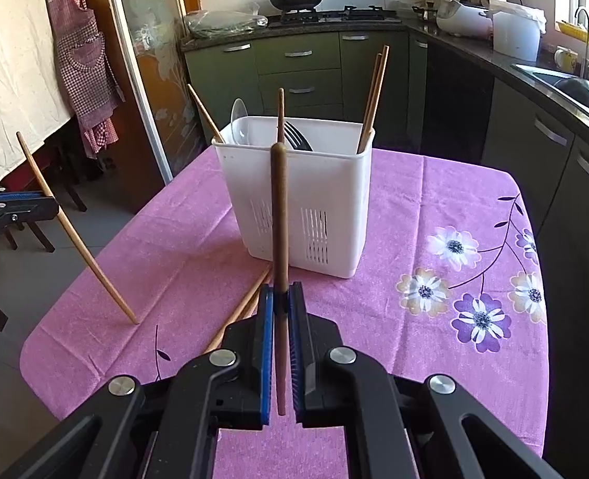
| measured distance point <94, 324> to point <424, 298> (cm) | 38 |
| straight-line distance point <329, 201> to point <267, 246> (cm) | 11 |
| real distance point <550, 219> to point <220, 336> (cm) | 82 |
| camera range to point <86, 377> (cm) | 28 |
